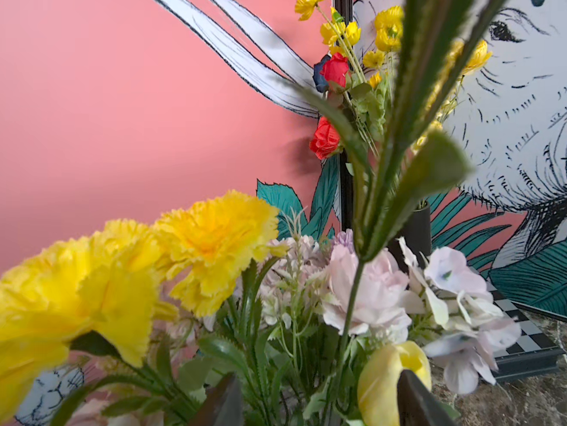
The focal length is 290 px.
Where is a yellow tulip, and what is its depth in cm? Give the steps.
Location: (385, 391)
Edge pixels: (366, 425), (418, 346)
Size in the image = sqrt((418 - 366)^2 + (425 - 346)^2) = 95 px
Physical size ≈ 4.3 cm
Distance from the camera = focal length * physical size / size in the image = 290 * 4.3 / 95 = 13.1 cm
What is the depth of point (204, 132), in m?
0.458
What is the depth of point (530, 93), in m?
0.522
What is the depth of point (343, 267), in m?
0.169
